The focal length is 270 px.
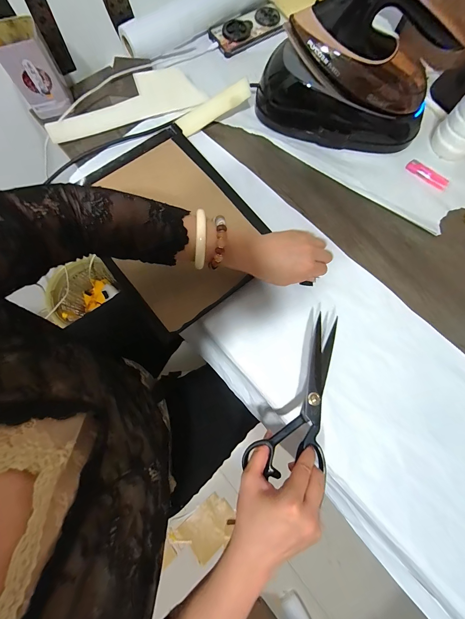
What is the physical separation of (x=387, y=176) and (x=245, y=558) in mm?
616

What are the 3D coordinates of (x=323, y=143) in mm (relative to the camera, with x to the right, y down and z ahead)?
(170, -309, 503)

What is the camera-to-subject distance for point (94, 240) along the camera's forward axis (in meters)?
0.305

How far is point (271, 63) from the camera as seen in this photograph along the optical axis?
0.462 meters

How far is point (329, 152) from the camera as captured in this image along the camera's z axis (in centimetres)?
50.2

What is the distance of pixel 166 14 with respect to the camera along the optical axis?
524 millimetres

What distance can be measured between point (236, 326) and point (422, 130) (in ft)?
1.703

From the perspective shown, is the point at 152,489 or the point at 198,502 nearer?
the point at 152,489

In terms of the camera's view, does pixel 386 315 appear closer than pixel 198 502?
Yes

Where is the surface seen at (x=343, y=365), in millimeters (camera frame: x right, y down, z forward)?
(174, 87, 422)

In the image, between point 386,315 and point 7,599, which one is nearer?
point 7,599

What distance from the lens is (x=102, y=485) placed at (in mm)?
233

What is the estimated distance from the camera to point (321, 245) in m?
0.388

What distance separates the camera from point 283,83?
1.530ft

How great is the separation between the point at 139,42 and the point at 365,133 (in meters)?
0.482

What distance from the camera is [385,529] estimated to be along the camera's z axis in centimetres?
37.3

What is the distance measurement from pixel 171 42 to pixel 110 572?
832 millimetres

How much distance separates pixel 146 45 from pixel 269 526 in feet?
2.741

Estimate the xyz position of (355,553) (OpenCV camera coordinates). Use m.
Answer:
(0.464, 0.922, 1.020)

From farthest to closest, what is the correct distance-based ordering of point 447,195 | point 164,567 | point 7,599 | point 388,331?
point 164,567 → point 447,195 → point 388,331 → point 7,599

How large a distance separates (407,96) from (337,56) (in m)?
0.138

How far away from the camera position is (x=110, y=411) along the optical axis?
0.901ft

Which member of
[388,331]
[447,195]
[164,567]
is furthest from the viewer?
[164,567]
